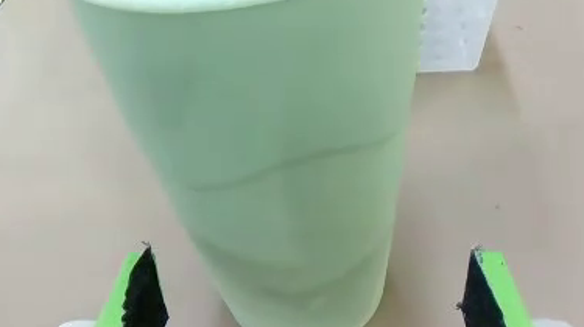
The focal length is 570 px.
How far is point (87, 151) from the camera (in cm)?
29.7
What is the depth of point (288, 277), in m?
0.155
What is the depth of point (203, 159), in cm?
11.9
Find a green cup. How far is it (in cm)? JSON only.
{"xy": [254, 95], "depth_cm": 10.4}
